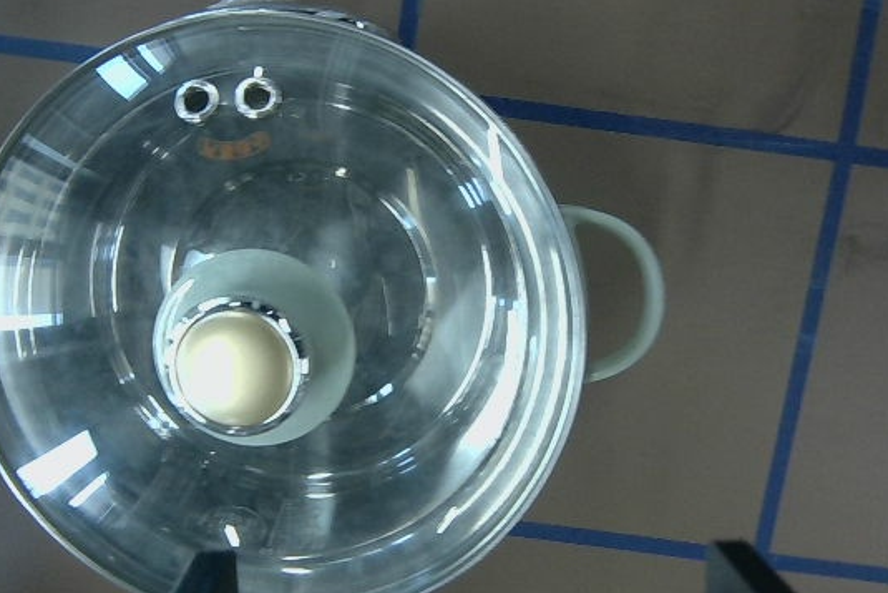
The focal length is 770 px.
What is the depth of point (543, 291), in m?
0.298
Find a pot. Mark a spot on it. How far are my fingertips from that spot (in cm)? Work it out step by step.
Where the fingertips would meet: pixel (467, 561), depth ≈ 16.0 cm
Pot: pixel (266, 281), depth ≈ 26.0 cm
Ahead = object depth - fingertip depth = 26.0 - 16.0 = 10.0 cm
Right of the fingertips ≈ -6.1 cm
Down from the fingertips ≈ -5.7 cm
Straight-line distance = √(ahead² + right² + down²) = √(10.0² + (-6.1)² + (-5.7)²) = 13.0 cm
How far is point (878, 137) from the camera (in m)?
0.421
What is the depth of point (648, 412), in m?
0.444
